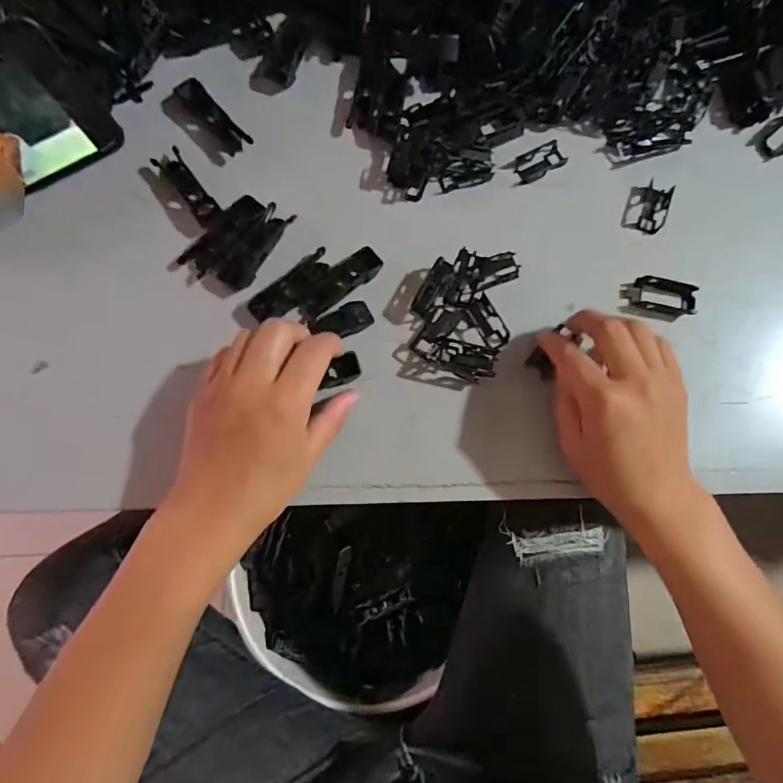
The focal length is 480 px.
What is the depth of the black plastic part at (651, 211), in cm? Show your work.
Edge pixels: (652, 180), (637, 231)
True size ~ 4.1 cm
Size in pixels = sqrt((652 - 637)**2 + (231 - 180)**2) = 53 px
Distance from the camera = focal length * true size / size in pixels = 480 * 4.1 / 53 = 37.1 cm
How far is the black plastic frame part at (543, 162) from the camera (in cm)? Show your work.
Edge pixels: (515, 173), (560, 151)
True size ~ 3.9 cm
Size in pixels = sqrt((560 - 515)**2 + (173 - 151)**2) = 50 px
Distance from the camera = focal length * true size / size in pixels = 480 * 3.9 / 50 = 37.4 cm
